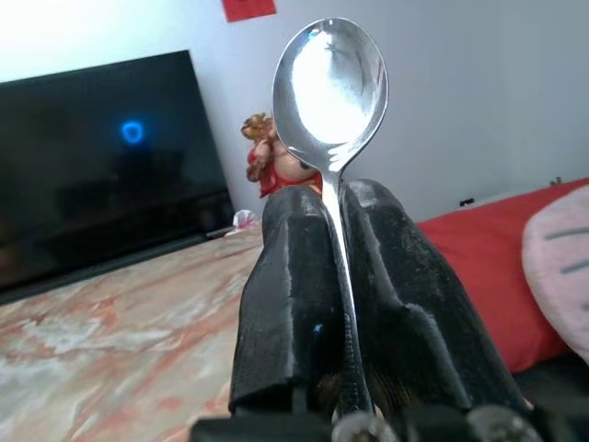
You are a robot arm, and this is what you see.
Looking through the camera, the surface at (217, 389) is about 35.8 centimeters away.
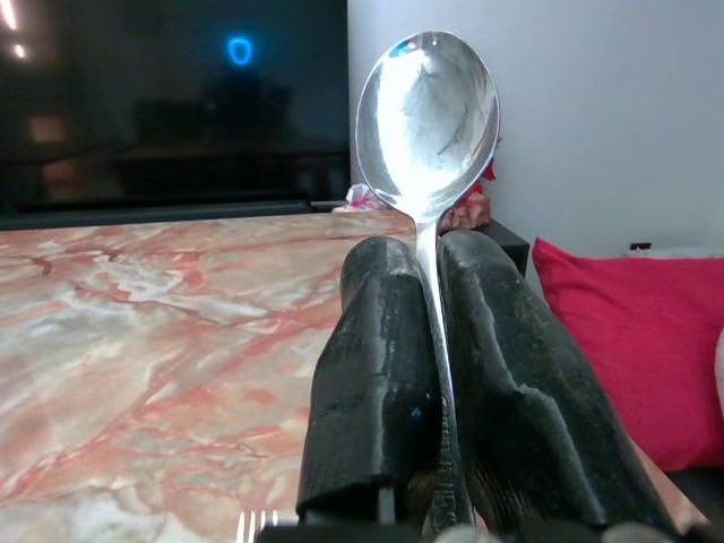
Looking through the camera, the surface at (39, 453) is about 31.4 centimeters away.
